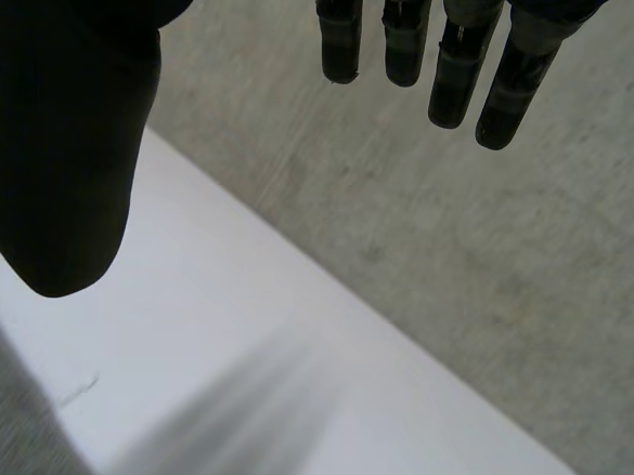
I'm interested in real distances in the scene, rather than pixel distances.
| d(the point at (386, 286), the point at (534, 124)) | 0.309m |
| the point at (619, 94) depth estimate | 0.515m |
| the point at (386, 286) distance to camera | 0.668m |
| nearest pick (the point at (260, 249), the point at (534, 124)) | The point at (534, 124) |
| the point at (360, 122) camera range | 0.641m |
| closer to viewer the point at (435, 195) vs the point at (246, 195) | The point at (435, 195) |
